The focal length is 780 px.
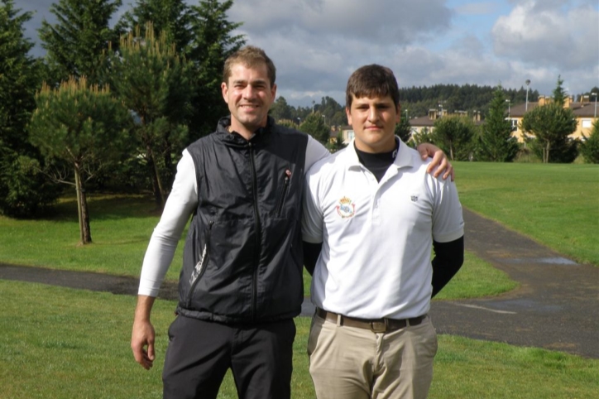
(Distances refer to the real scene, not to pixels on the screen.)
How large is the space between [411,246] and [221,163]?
0.99 m

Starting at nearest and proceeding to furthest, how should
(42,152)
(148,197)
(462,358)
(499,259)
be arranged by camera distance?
1. (462,358)
2. (499,259)
3. (42,152)
4. (148,197)

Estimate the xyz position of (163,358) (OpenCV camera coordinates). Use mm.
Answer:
(-1394, 1623, 7938)

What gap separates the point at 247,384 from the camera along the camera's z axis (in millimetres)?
3746

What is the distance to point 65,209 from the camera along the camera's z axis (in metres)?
38.0

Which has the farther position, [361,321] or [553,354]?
[553,354]

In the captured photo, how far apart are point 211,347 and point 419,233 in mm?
1127

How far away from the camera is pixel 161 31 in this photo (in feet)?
121

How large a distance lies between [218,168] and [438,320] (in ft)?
30.5

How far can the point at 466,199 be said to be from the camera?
34.4 meters

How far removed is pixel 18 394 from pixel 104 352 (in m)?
2.30

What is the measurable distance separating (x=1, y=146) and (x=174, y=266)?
16270 millimetres

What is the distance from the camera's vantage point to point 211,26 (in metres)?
39.5

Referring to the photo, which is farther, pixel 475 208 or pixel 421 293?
pixel 475 208

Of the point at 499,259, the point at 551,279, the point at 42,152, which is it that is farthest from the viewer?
the point at 42,152

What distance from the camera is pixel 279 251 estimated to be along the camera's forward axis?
3660 millimetres

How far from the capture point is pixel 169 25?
38.7m

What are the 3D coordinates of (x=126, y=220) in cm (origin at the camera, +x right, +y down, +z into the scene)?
(-768, 94, 3450)

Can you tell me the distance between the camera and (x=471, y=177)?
1784 inches

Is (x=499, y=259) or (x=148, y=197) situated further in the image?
(x=148, y=197)

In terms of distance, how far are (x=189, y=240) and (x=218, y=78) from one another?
120 ft

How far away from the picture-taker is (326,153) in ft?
13.3

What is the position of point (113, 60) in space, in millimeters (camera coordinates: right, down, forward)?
(-7811, -5828, 32594)
